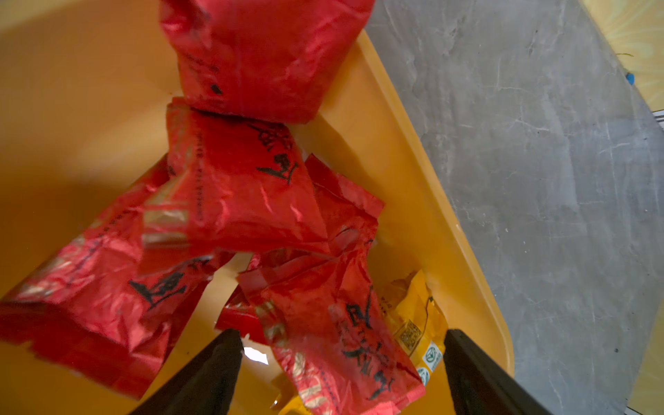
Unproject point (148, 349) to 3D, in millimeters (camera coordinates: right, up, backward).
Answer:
(-72, -49, -88)

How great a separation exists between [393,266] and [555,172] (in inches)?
8.44

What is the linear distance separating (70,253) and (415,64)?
0.689ft

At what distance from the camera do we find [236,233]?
73 mm

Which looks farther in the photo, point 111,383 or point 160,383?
point 160,383

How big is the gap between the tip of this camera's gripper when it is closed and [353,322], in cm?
0.9

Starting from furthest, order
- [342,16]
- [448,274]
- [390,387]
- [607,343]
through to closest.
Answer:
[607,343] → [448,274] → [390,387] → [342,16]

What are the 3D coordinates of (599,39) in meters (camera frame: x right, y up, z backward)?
(0.287, 0.174, -0.256)

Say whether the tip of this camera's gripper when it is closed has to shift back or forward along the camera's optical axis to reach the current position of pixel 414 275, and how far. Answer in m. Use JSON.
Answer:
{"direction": "forward", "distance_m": 0.051}

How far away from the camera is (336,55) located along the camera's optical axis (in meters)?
0.070

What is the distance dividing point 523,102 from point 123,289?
1.004 ft

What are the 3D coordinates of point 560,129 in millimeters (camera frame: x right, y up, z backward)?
(226, 75, -238)

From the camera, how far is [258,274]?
99mm

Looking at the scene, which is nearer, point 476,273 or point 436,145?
point 476,273

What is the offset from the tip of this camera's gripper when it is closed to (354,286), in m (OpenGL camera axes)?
(0.006, 0.021, -0.002)

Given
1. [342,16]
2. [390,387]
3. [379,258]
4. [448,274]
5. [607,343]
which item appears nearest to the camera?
[342,16]

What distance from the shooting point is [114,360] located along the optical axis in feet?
0.273

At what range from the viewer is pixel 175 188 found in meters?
0.068

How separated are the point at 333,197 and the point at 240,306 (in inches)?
2.75

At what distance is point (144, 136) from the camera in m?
0.114

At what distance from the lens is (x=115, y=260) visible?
8.5 cm

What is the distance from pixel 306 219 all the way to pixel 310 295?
0.032 metres

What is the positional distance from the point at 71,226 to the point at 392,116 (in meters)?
0.149

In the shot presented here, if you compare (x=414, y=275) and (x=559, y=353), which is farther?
(x=559, y=353)

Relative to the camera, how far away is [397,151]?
0.107 meters

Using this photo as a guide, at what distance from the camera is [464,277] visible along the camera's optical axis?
124 mm

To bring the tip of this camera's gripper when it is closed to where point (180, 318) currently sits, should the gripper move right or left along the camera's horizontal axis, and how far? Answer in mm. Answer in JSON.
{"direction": "left", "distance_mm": 68}
